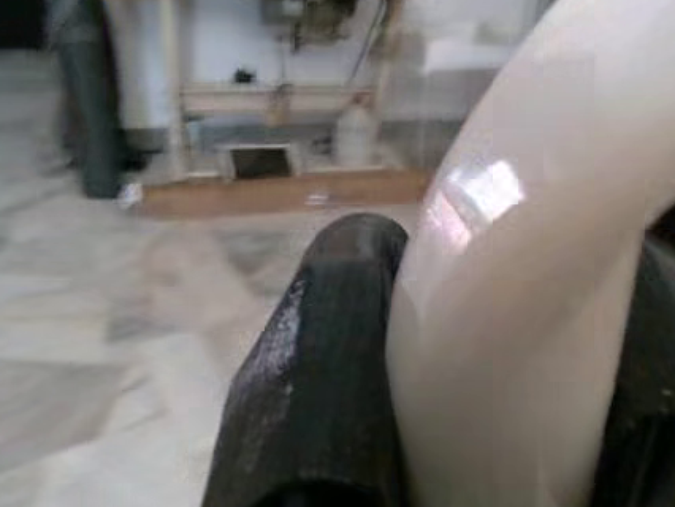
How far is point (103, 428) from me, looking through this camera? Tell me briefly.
Point (103, 428) appears at a camera distance of 111.5 centimeters.
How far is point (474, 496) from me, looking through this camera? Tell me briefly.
Point (474, 496) appears at a camera distance of 6.0 centimeters.
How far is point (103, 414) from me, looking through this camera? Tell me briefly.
Point (103, 414) appears at a camera distance of 114.5 centimeters.
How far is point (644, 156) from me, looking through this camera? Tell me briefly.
Point (644, 156) appears at a camera distance of 5.7 centimeters.
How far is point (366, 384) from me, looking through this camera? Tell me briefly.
Point (366, 384) appears at a camera distance of 6.1 centimeters.
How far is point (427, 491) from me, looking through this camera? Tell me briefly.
Point (427, 491) appears at a camera distance of 6.1 centimeters.
